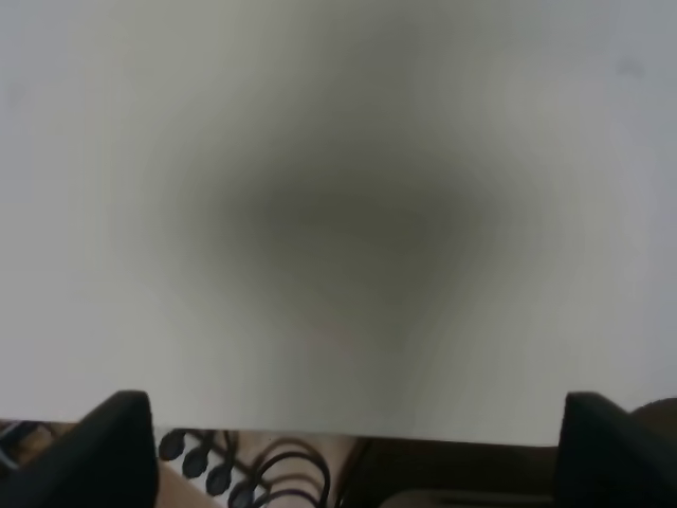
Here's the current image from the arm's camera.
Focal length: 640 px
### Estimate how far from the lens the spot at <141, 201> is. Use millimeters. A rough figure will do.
298 mm.

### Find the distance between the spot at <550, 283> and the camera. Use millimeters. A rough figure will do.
301 mm.

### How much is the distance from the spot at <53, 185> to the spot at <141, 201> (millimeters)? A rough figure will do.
40 mm.

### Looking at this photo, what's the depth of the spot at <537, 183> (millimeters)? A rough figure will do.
303 mm.

